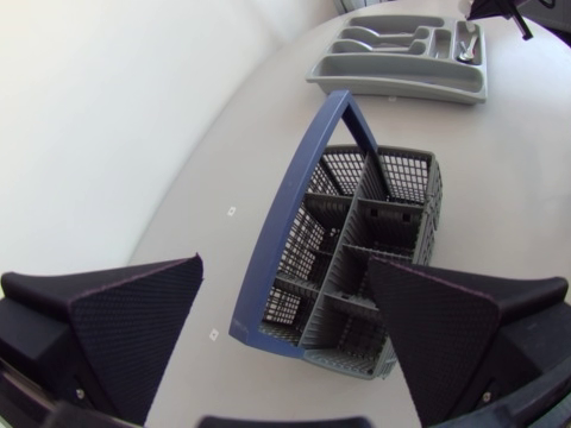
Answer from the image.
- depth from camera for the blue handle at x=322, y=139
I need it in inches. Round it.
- It's about 7 in away.
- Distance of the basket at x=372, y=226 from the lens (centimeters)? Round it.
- The depth is 29 cm.
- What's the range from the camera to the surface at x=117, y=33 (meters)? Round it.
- 0.44 m or so.
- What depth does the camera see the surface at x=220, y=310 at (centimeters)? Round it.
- Approximately 42 cm.
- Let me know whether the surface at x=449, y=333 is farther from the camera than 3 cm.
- Yes
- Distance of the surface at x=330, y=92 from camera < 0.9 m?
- Yes
